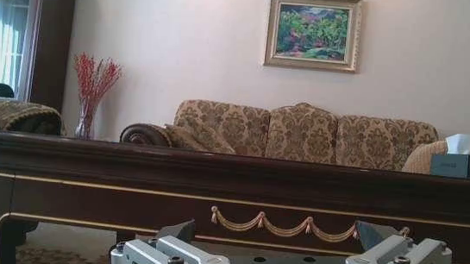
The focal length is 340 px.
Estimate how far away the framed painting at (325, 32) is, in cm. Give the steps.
True span ≈ 77.9 cm
Edges: (268, 27), (359, 36)
Apparent span = √((359 − 268)² + (36 − 27)²) = 91 px
Depth = focal length × true span ÷ apparent span = 340 × 77.9 ÷ 91 = 291.1 cm
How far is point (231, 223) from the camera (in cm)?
77.4
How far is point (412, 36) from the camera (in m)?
2.835
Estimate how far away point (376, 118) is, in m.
2.567
